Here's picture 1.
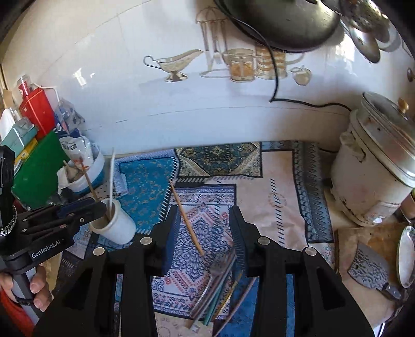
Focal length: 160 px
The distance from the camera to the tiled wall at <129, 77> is thirty-one centimetres.
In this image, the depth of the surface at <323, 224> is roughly twenty-nine centimetres.
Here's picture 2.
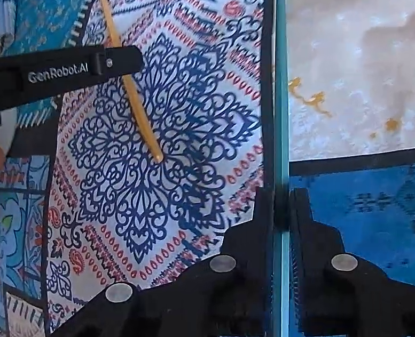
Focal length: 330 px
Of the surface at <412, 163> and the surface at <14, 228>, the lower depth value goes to the surface at <412, 163>.
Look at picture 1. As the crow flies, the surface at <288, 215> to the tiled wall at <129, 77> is fifty centimetres.
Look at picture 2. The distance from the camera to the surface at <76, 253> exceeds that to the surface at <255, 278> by thirteen centimetres.
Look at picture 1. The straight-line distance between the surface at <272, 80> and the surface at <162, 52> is twenty-five centimetres.
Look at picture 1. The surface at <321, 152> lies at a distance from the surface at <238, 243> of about forty-two centimetres.
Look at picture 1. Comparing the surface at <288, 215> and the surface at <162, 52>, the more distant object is the surface at <288, 215>.
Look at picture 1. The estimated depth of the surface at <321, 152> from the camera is thirty-six centimetres.
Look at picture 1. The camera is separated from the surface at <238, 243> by nine centimetres.
